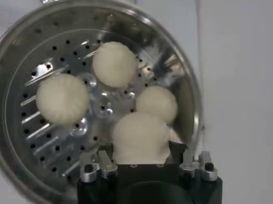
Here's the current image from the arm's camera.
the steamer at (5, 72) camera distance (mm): 236
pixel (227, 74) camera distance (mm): 517
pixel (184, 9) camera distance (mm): 632
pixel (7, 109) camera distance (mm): 249
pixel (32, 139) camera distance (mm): 259
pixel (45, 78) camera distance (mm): 284
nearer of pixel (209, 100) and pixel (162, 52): pixel (162, 52)
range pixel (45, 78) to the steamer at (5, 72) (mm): 56
